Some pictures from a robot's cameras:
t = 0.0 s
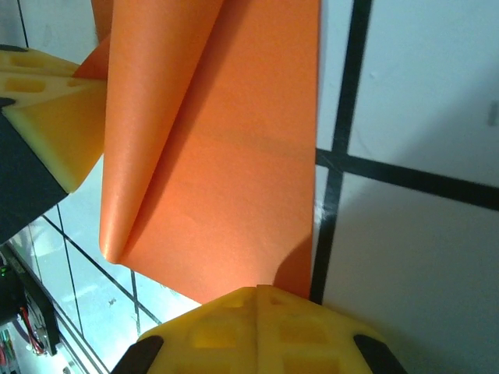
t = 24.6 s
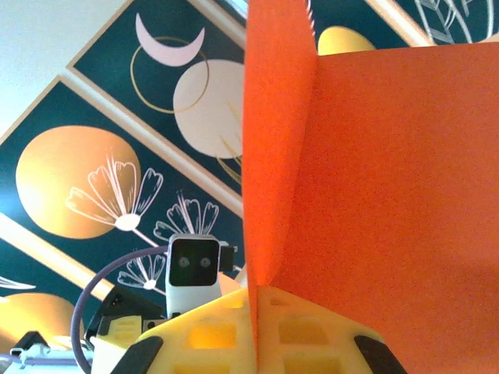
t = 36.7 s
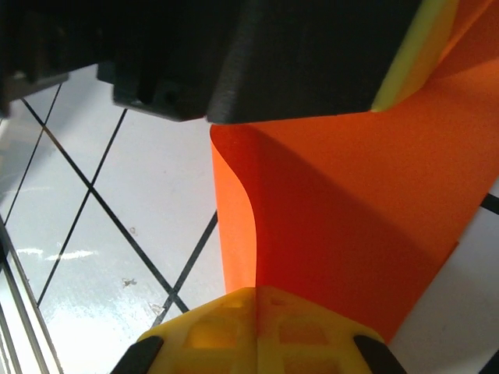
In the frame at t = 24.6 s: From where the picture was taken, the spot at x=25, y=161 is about 0.656 meters away.
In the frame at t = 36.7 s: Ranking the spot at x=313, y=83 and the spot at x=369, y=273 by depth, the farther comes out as the spot at x=369, y=273.
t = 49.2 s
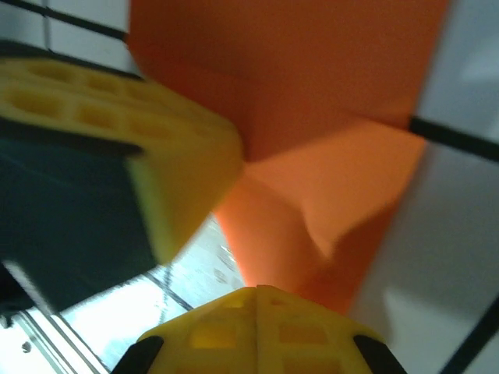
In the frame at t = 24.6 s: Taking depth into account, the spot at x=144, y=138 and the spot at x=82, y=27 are 0.281 meters apart.
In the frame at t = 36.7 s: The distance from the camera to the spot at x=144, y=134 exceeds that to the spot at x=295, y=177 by 0.059 meters.
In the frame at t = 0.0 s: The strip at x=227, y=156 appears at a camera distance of 0.089 meters.
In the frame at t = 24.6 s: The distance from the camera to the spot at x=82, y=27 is 0.687 meters.
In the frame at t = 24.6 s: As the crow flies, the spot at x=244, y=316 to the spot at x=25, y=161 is 0.762 meters.
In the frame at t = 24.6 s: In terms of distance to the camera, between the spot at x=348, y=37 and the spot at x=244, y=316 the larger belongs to the spot at x=348, y=37.
